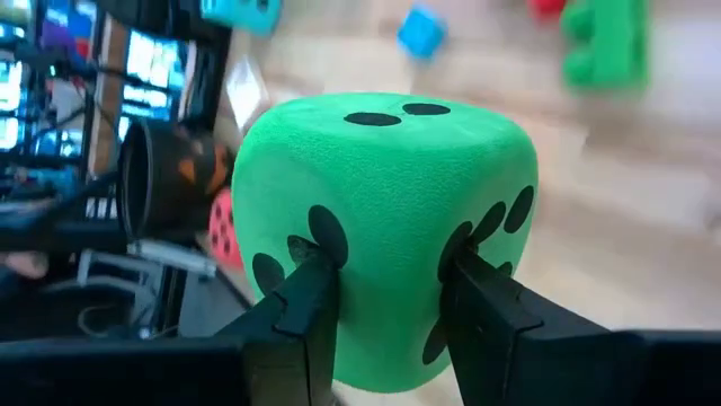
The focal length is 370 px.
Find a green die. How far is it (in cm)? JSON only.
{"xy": [391, 175], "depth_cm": 8.2}
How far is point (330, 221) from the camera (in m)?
0.091
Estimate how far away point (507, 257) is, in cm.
12.9
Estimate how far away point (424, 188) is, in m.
0.082
